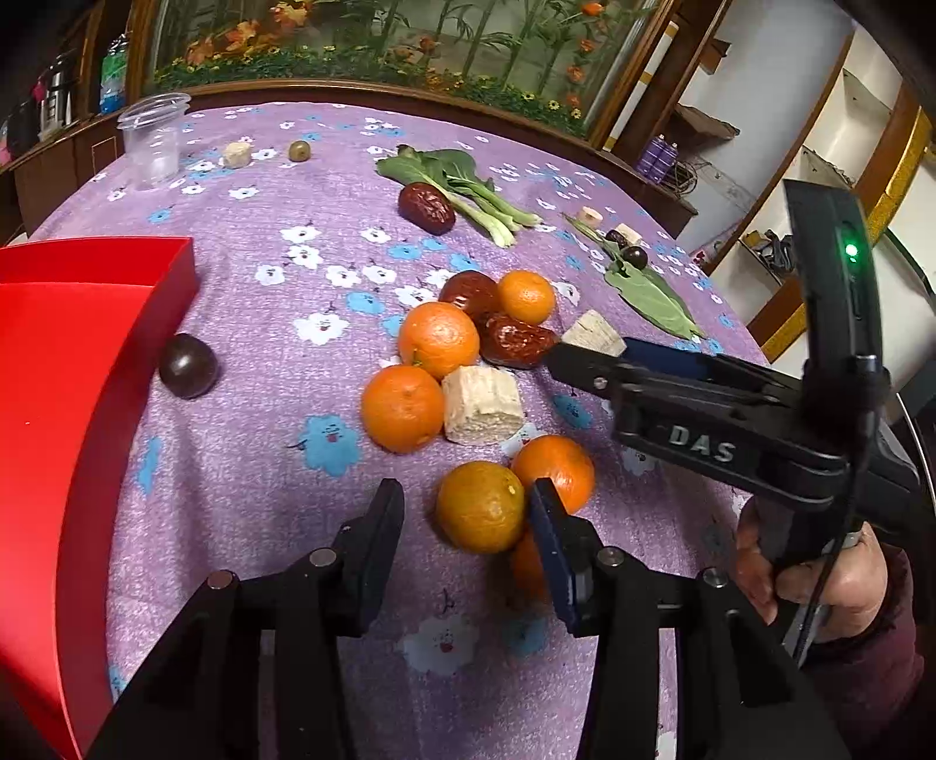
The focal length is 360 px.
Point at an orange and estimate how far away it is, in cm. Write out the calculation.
Location: (401, 402)
Edges: (402, 365), (402, 453)
Span in the image = 453 - 365 = 88 px
Real span ~ 3.3 cm
Distance = focal length * real span / span in the image = 360 * 3.3 / 88 = 13.5 cm
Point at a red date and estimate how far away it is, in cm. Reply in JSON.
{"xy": [424, 207], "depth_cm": 23.9}
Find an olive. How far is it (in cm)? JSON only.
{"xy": [190, 368], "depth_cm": 11.4}
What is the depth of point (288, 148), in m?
0.294
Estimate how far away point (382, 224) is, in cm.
24.1
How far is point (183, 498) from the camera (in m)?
0.098
